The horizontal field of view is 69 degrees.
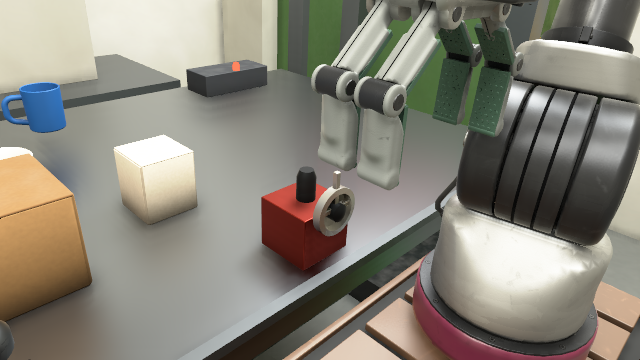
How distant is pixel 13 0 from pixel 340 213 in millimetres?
1255

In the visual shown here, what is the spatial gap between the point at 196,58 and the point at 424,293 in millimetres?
2312

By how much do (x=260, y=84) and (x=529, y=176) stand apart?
114.9 cm

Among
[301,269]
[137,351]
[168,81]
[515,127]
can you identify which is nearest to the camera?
[515,127]

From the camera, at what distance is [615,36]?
0.391 m

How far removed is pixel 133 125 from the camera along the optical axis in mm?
1093

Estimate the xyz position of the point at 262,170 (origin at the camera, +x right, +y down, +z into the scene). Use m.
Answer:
(-0.112, -0.019, 0.914)

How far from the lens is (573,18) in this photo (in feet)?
1.340

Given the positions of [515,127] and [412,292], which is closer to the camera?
[515,127]

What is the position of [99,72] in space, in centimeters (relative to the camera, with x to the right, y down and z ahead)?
(-76.8, -37.5, 162.9)

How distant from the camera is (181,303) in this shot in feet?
1.885

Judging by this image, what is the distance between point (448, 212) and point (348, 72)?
26.2cm

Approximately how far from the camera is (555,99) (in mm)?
381

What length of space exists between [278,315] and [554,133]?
35.8cm

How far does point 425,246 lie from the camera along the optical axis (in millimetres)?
1937

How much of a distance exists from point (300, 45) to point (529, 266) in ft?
4.382

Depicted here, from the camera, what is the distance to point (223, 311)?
0.566 meters

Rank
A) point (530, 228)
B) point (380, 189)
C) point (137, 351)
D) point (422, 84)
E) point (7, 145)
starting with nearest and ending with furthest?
point (530, 228) → point (137, 351) → point (380, 189) → point (7, 145) → point (422, 84)

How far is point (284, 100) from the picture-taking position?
51.88 inches

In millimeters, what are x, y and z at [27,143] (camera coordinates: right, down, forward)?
(-609, -76, 973)

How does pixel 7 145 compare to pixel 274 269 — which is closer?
pixel 274 269

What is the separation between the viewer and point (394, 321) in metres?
0.497
